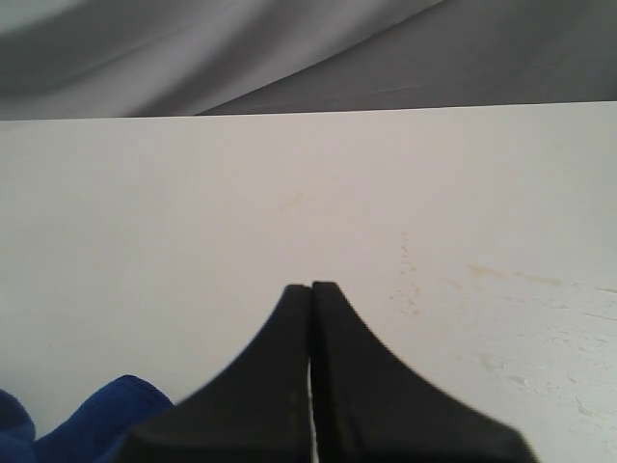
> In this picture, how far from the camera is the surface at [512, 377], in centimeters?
approximately 30.3 cm
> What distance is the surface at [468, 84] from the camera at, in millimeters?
approximately 1159 mm
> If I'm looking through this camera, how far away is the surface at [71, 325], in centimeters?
approximately 36.5 cm
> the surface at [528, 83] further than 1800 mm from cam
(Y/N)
N
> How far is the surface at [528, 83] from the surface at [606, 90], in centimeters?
approximately 18.5 cm
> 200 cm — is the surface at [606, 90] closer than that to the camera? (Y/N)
Y
